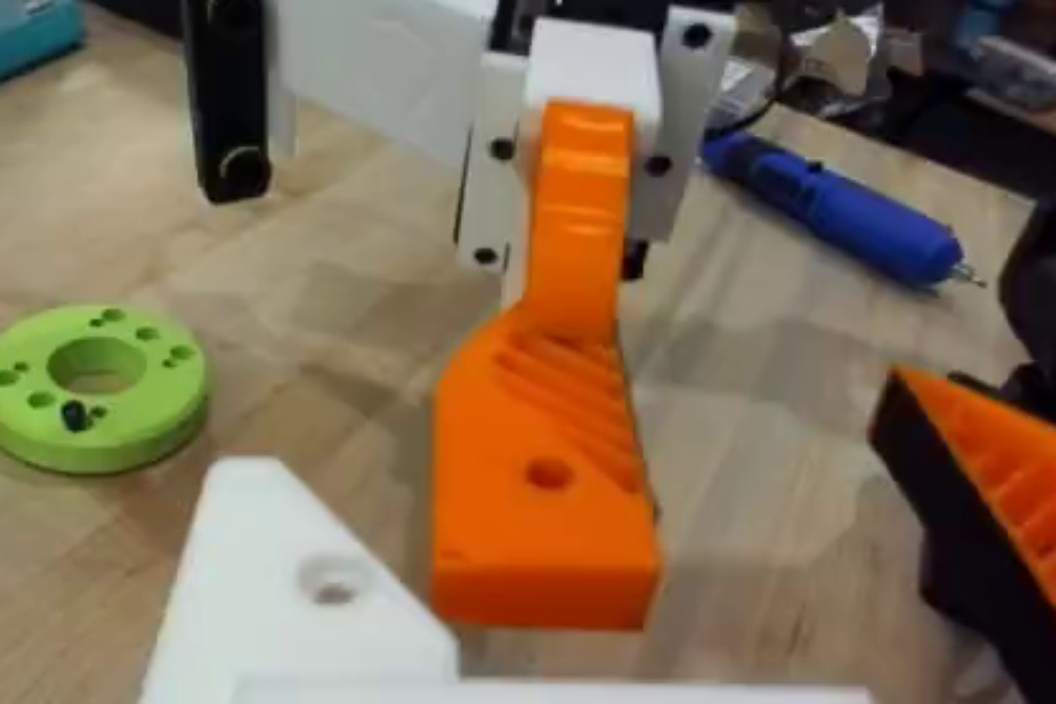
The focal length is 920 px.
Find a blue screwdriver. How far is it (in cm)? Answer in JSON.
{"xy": [902, 244], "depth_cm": 62.5}
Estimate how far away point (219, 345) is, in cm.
43.4
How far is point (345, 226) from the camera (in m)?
0.545
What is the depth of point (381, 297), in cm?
49.6
